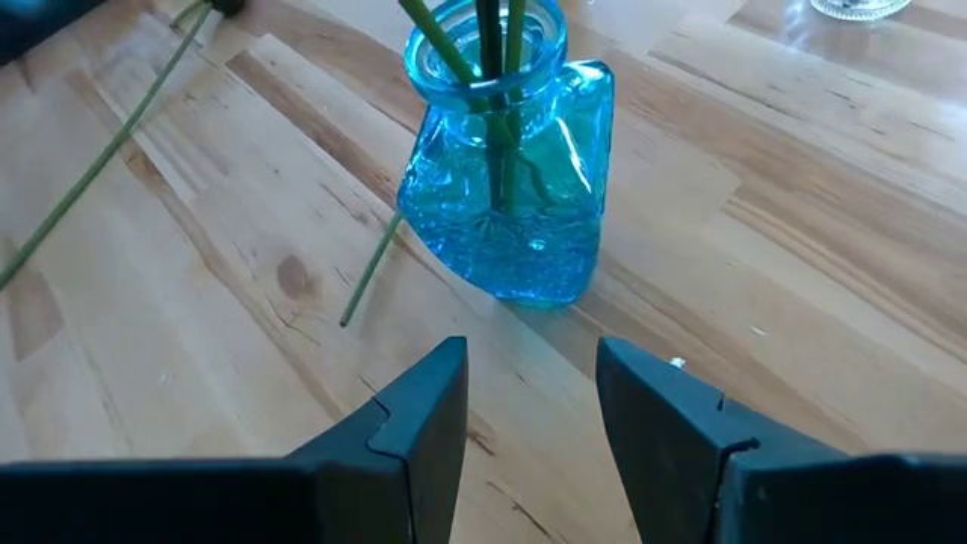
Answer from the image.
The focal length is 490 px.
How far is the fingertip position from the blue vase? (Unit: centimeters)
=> 6.8 cm
